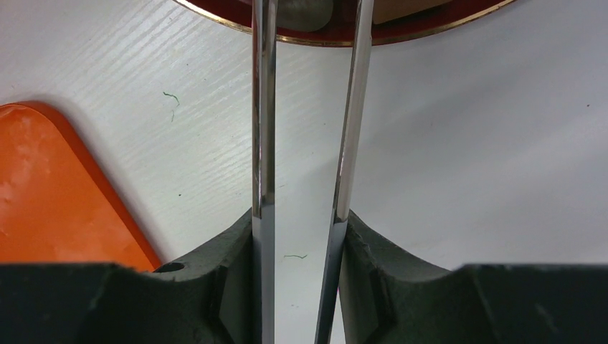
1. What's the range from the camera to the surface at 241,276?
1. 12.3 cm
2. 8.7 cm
2.
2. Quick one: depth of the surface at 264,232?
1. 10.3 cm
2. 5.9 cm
1.
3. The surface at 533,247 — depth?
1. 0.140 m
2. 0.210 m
2.
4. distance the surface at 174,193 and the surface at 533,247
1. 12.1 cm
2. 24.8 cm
2.
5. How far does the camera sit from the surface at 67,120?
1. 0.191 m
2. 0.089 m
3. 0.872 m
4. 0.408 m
1.
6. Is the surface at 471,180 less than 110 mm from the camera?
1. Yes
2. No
2.
